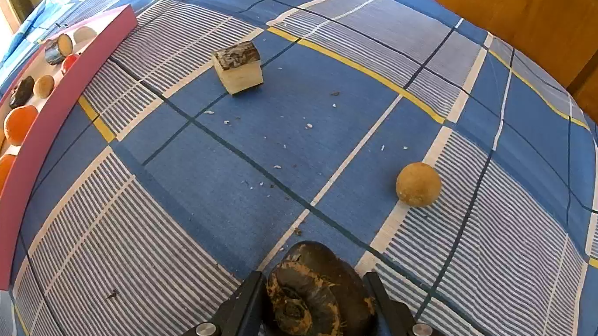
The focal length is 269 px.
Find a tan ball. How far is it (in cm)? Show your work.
Pixel: (418, 184)
Opposite edges: (418, 161), (418, 207)
Span in pixels = 207 - 161 = 46 px
True span ≈ 2.4 cm
Depth = focal length · true span / span in pixels = 269 · 2.4 / 46 = 14.0 cm
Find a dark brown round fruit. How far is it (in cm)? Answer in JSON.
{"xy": [319, 304], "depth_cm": 8.5}
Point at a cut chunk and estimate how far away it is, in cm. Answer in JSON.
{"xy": [238, 73], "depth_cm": 14.3}
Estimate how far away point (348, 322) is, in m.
0.083
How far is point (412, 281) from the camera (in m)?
0.124
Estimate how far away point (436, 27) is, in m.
0.214
